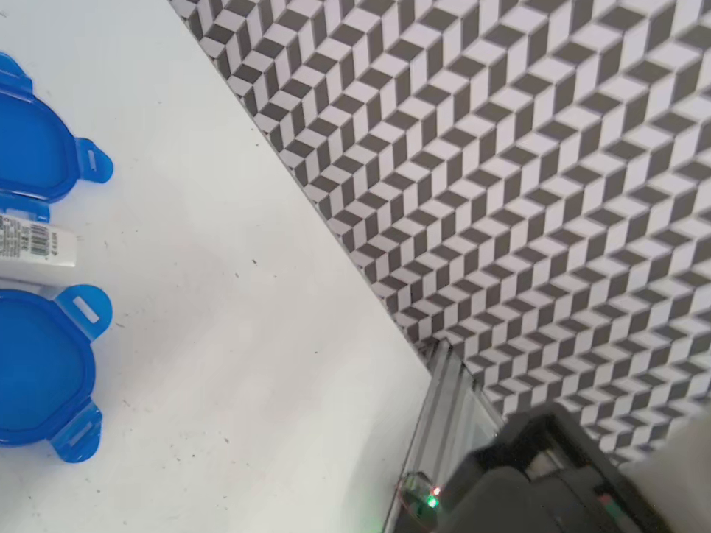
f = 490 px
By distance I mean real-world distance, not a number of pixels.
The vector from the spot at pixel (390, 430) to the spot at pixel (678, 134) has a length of 0.367m.
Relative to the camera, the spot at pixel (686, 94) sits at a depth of 0.495m.
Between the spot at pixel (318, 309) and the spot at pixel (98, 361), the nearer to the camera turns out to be the spot at pixel (98, 361).
